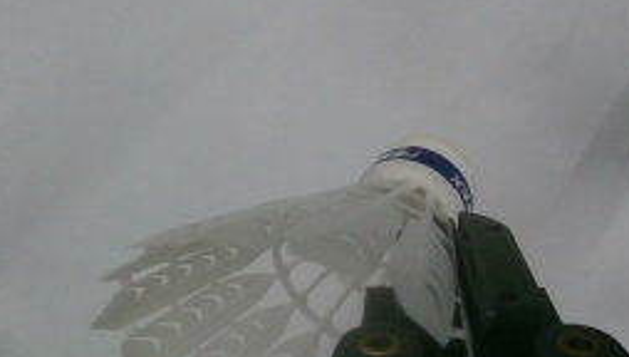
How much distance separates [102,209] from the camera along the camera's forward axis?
309 millimetres

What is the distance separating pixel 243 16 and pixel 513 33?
0.198m

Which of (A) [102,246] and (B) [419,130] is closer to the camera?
(A) [102,246]

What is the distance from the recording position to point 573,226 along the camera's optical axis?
0.356m

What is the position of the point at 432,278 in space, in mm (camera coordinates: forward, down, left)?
(92, 18, -21)

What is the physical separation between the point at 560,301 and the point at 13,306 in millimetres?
317

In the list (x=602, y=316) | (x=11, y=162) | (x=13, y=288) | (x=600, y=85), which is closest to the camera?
(x=13, y=288)

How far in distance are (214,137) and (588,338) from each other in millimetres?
286

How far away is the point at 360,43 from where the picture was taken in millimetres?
373

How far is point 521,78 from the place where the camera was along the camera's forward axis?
388mm

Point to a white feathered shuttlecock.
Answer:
(281, 264)

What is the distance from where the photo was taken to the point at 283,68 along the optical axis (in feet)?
1.168

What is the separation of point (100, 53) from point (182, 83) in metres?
0.047

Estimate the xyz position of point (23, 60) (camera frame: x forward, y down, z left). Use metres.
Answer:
(0.329, -0.063, 0.157)

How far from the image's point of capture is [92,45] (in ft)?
1.112

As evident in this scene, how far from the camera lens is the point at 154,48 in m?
0.345

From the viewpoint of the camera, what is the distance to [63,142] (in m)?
0.318

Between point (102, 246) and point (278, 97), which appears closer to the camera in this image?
point (102, 246)
